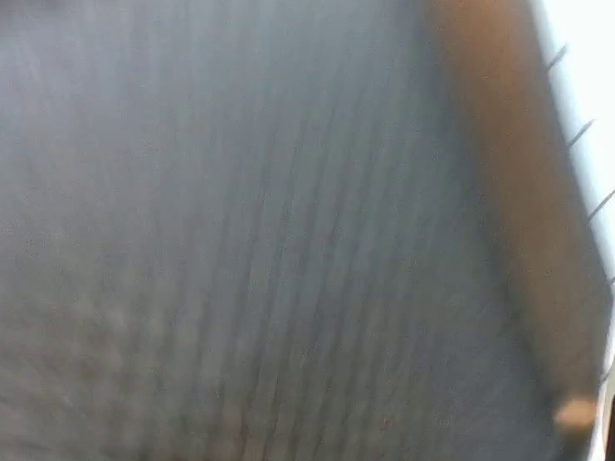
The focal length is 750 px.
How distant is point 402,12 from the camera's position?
0.824ft

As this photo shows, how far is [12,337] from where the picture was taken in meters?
0.188

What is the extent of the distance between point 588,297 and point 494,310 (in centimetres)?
6.9

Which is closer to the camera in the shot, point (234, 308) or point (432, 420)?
point (234, 308)

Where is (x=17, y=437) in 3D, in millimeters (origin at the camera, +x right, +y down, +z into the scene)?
(-70, 51, 191)

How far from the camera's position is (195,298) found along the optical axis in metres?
0.215

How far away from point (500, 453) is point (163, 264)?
0.172 metres

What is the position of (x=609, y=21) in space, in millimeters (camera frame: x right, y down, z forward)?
(138, -96, 333)

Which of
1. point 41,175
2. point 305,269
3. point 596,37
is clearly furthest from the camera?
point 596,37

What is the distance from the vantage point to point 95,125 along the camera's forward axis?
19.2cm

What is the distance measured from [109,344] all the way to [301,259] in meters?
0.063

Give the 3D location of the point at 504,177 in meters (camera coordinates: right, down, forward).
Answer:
(0.078, -0.022, 0.294)

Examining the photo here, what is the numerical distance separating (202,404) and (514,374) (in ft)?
0.475

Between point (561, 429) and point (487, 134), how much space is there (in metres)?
0.141

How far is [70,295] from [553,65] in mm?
218

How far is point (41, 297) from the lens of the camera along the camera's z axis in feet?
0.625

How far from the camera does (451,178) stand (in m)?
0.275

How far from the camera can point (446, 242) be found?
27.5 cm

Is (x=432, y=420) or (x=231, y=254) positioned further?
(x=432, y=420)

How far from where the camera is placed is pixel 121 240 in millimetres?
201

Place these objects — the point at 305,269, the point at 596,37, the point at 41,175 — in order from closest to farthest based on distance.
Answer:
the point at 41,175
the point at 305,269
the point at 596,37

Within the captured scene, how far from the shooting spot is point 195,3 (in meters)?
0.205
